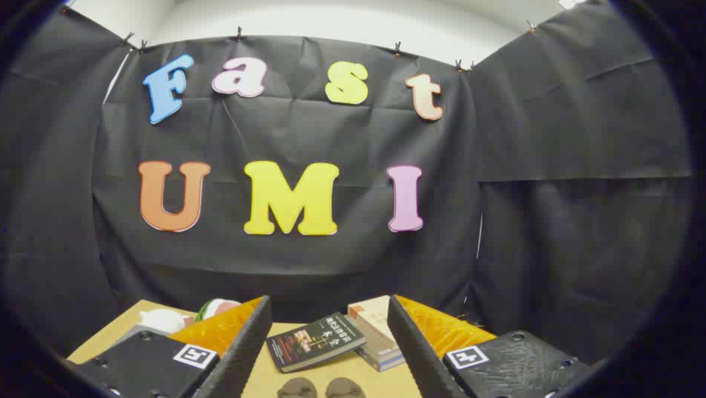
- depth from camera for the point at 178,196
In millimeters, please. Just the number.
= 766
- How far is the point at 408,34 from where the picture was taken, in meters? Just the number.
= 1.07
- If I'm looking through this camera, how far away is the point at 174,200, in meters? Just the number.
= 0.76
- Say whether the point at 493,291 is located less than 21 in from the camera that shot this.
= no
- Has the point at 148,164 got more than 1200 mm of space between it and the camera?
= no
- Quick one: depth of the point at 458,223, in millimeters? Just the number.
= 1048
